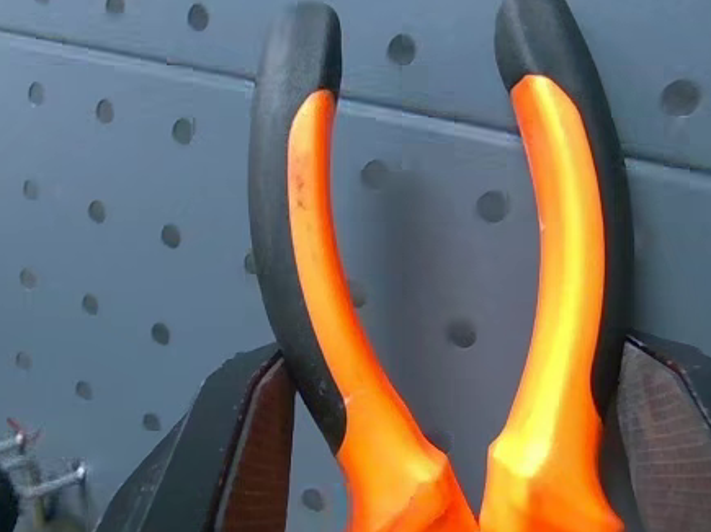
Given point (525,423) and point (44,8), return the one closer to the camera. For point (525,423) versus point (44,8), closer to the camera is point (525,423).
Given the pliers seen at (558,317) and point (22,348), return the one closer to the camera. For the pliers seen at (558,317) versus point (22,348), closer to the camera is the pliers seen at (558,317).
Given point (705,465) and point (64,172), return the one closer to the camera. For point (705,465) versus point (64,172), closer to the camera is point (705,465).
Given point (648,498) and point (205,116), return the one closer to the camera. For point (648,498) versus point (205,116), closer to the camera is point (648,498).
